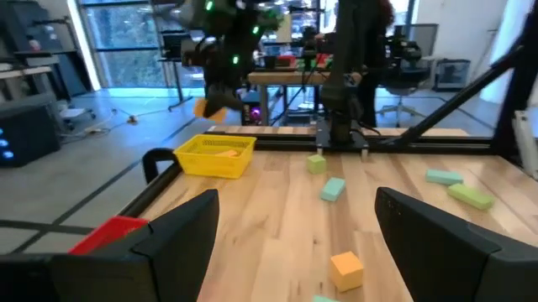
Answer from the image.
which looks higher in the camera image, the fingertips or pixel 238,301 The fingertips.
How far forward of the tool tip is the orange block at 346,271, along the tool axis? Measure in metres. 0.151 metres.
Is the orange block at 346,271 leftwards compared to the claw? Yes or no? No.
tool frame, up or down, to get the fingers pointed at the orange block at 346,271 Down.
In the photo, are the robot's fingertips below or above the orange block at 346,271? Above.
